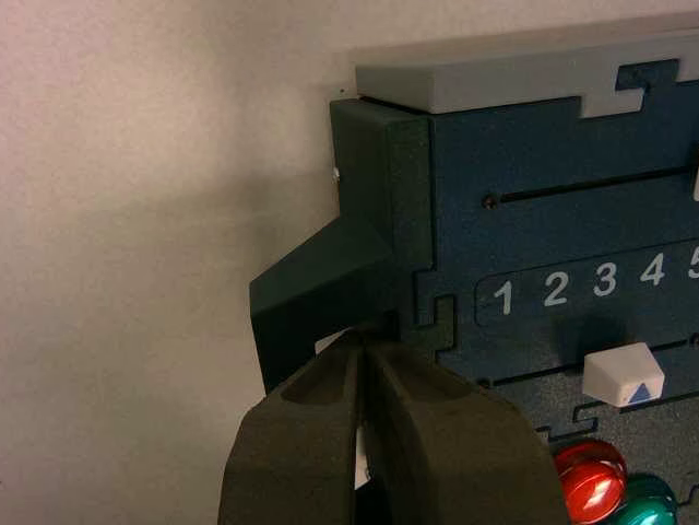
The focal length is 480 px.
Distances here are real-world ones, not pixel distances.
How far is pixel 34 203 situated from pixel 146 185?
3.2 cm

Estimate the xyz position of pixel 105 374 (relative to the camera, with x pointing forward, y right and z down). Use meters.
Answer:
(0.159, -0.084, 0.039)

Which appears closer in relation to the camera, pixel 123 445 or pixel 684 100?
pixel 684 100

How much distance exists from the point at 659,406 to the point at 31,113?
209 mm

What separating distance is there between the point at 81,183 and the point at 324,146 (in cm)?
7.3

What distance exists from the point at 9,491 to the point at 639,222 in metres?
0.23

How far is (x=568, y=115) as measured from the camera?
11.1 centimetres

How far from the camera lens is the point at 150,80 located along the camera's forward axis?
129 millimetres

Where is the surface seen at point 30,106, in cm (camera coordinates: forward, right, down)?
(12.4, -8.7, -4.2)

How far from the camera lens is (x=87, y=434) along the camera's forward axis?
0.17 meters

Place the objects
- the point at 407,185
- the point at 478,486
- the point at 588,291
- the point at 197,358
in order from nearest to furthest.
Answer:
the point at 478,486, the point at 407,185, the point at 588,291, the point at 197,358

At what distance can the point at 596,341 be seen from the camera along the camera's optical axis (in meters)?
0.14

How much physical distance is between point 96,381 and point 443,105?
0.14 meters

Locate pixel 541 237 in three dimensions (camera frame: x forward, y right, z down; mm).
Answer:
(122, 48, -6)

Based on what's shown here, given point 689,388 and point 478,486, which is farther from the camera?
point 689,388

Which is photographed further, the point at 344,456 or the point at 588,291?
the point at 588,291

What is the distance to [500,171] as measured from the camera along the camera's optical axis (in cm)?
11.2

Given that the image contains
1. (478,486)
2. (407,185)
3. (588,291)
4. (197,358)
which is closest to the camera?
(478,486)

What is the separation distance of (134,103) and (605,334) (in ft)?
0.49

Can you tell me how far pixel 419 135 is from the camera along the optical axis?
10.5cm

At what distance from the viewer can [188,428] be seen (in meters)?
0.17

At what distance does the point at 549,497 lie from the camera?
70 millimetres

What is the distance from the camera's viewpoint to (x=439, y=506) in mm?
70
